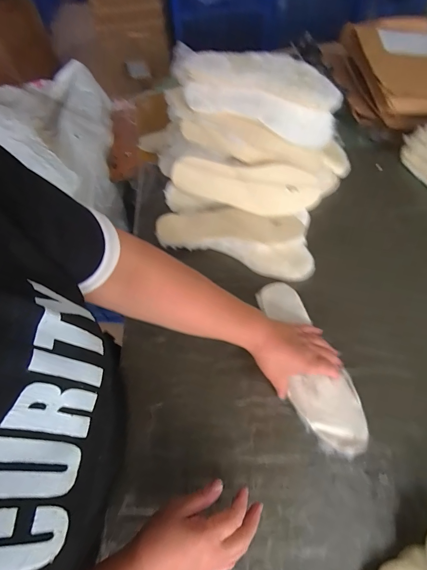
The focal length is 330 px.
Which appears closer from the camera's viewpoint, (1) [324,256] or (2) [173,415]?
(2) [173,415]

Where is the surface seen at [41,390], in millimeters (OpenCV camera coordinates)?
(-124, 76, 237)

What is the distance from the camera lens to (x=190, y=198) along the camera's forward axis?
0.645m

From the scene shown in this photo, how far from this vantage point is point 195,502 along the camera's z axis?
0.364m

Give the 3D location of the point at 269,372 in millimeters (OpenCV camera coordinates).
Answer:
(80, 124, 466)

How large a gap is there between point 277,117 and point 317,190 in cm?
15.2

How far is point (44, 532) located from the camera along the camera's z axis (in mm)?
223

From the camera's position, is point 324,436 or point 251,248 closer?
point 324,436

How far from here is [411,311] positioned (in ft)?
1.808

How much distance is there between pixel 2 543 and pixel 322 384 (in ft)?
1.371

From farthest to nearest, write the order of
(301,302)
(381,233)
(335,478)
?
(381,233) → (301,302) → (335,478)

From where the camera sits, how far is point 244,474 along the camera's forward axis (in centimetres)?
45.5

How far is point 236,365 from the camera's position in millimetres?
536

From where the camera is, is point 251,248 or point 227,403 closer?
point 227,403

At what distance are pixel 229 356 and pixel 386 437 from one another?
10.27 inches

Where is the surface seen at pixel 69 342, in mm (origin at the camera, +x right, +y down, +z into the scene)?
(-116, 46, 265)

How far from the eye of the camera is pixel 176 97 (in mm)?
613

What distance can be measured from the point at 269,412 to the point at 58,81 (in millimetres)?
1013

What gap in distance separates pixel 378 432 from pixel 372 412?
27mm

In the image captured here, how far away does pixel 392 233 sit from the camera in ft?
2.132

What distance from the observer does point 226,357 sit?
542mm

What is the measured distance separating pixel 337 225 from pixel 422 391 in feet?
1.118

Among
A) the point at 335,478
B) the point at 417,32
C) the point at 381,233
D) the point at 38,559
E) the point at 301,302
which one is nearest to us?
the point at 38,559
